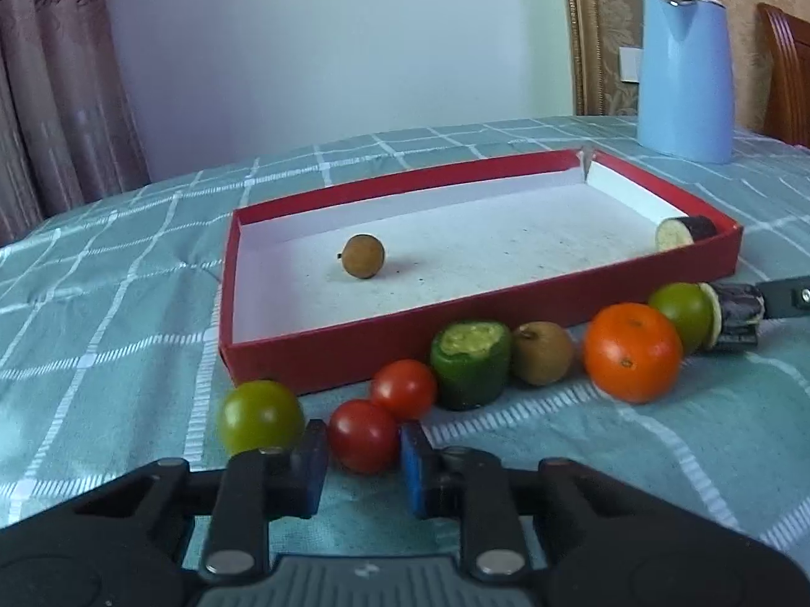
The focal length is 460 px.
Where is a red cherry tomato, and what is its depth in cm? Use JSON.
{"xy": [363, 435], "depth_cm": 14.5}
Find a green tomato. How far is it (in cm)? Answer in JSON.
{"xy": [260, 413], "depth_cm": 15.4}
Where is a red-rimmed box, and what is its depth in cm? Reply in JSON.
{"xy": [466, 234], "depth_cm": 31.9}
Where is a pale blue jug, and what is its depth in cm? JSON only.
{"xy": [687, 67], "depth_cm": 41.3}
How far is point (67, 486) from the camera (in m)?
0.16
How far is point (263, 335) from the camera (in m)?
0.25
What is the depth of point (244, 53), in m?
1.06
